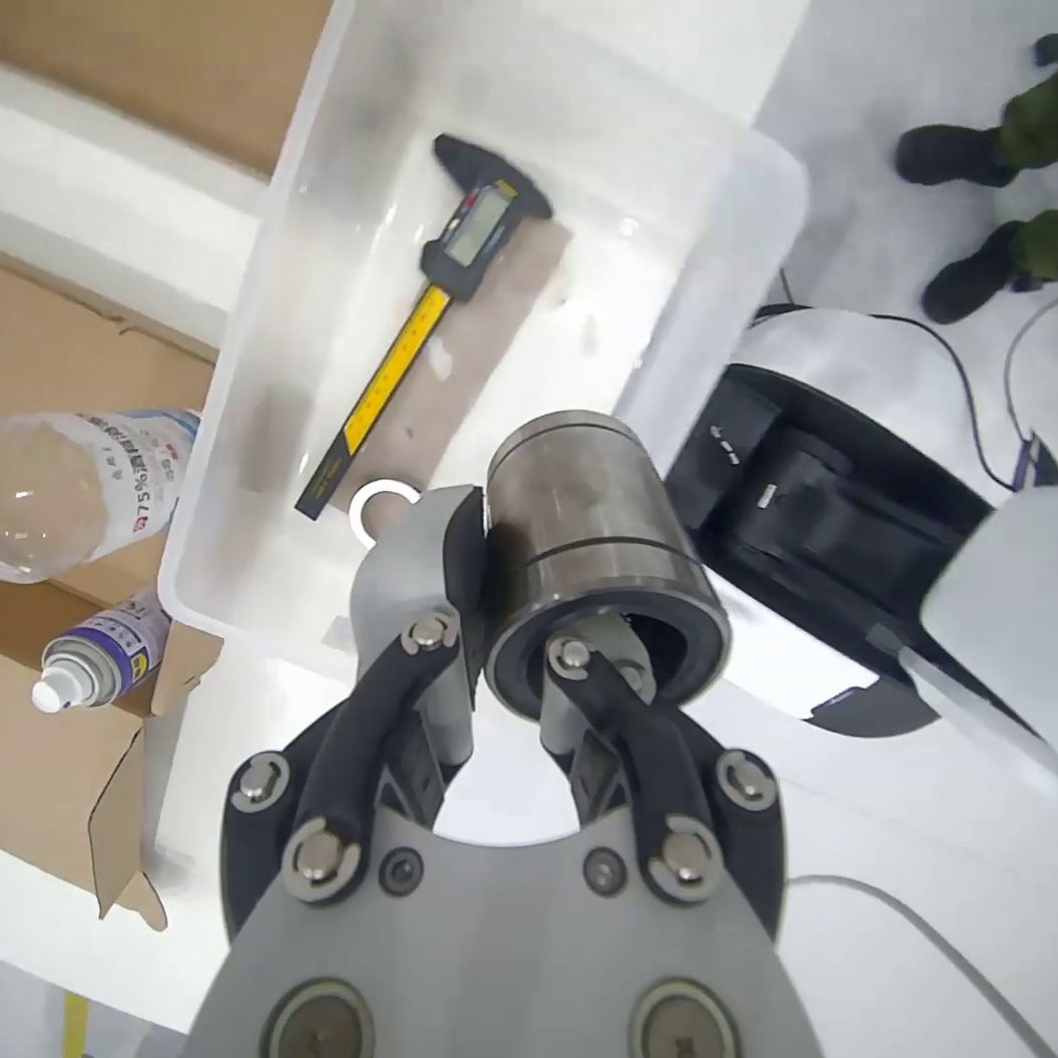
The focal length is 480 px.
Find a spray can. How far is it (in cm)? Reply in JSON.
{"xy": [101, 659], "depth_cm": 24.1}
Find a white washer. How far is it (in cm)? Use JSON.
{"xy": [378, 500], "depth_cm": 31.1}
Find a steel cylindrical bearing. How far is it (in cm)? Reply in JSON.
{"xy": [596, 540], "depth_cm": 11.2}
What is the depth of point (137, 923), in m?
0.425
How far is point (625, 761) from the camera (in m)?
0.076
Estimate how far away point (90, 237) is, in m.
0.267
